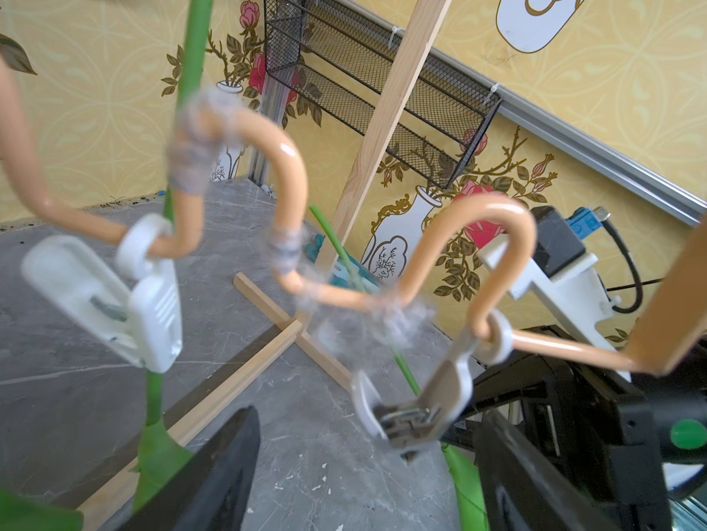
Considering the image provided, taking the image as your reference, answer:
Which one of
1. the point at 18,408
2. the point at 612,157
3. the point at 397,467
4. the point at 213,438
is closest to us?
the point at 213,438

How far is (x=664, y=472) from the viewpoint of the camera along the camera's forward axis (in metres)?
0.130

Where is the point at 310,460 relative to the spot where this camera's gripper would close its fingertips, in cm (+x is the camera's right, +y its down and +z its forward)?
(-5.4, 17.5, 27.4)

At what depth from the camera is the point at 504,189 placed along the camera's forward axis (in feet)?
1.787

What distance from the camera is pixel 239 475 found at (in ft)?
0.279

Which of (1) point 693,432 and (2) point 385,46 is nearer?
(1) point 693,432

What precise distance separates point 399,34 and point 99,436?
66.3cm

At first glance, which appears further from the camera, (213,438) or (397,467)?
(397,467)

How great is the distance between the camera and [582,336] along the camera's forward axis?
0.147 metres

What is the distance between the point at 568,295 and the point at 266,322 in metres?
0.422

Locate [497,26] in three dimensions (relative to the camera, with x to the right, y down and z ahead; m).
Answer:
(0.236, -0.366, 0.466)

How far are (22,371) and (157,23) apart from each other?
47.0 centimetres

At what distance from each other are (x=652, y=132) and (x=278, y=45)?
0.669 m

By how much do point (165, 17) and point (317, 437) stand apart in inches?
24.43

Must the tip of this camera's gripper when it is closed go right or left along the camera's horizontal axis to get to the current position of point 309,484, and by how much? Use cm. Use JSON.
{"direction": "left", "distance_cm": 5.3}

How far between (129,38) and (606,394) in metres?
0.654

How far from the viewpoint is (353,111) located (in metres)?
0.623

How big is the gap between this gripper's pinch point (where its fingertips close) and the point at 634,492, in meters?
0.132

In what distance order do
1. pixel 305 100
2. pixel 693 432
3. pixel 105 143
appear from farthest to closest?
pixel 305 100, pixel 105 143, pixel 693 432

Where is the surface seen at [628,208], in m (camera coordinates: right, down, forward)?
(0.450, -0.087, 0.466)

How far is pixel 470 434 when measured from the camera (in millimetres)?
171

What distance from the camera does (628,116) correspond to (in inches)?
16.85

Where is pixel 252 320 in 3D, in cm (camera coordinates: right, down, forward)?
(-15.7, 8.0, 47.2)

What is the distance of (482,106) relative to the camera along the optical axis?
0.480m

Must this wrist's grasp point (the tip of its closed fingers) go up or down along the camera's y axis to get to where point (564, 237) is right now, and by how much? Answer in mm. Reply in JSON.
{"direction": "up", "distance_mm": 61}

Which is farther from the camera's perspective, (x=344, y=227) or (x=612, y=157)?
(x=612, y=157)

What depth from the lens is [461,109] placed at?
49.8 cm
